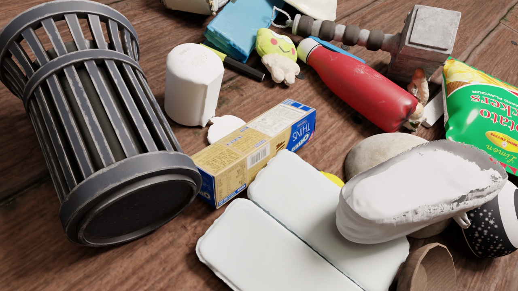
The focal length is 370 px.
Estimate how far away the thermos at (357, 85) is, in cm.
65.9
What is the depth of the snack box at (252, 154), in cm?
50.8
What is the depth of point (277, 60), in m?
0.64
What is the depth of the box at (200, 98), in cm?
52.0
